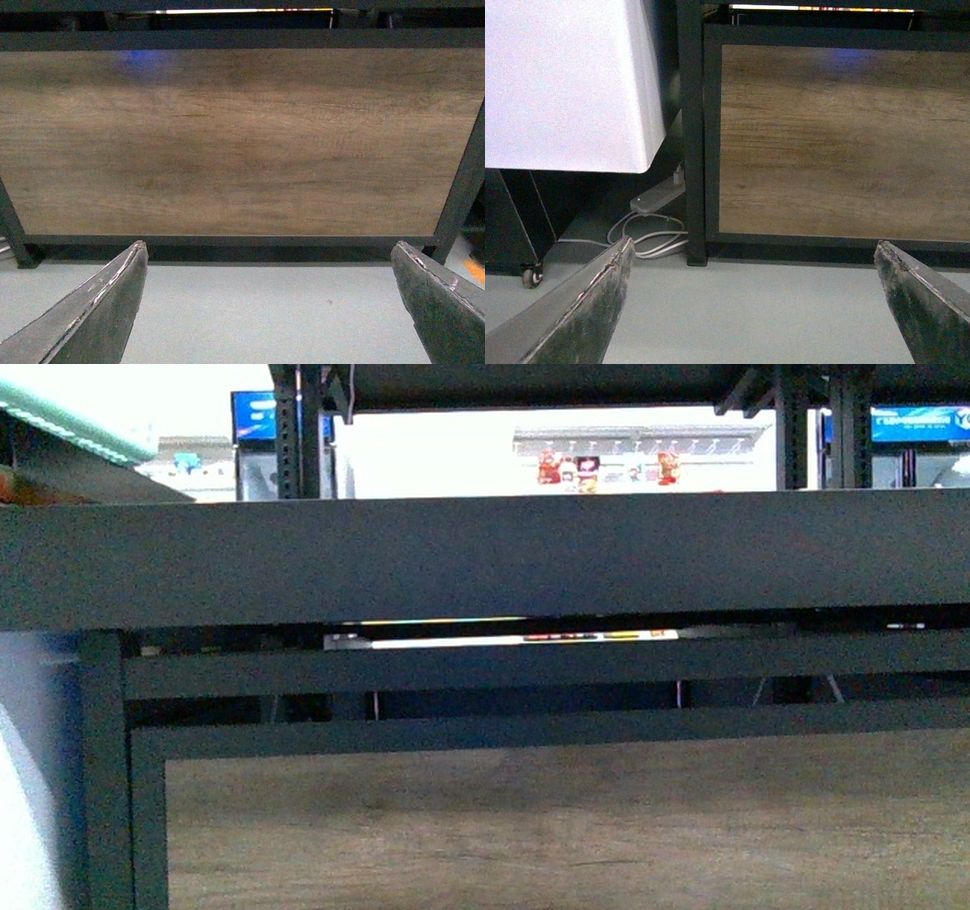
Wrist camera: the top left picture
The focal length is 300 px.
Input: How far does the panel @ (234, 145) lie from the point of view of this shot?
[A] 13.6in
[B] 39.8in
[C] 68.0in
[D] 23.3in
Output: [D] 23.3in
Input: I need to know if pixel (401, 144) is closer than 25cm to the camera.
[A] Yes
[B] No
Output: [B] No
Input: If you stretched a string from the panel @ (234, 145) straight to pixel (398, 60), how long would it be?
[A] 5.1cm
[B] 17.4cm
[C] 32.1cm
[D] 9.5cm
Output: [C] 32.1cm
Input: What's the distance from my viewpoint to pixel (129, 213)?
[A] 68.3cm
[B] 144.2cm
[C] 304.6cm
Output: [A] 68.3cm
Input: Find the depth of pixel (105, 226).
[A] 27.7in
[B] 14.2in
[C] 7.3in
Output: [A] 27.7in
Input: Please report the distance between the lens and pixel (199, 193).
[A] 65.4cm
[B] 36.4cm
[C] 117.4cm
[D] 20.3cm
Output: [A] 65.4cm
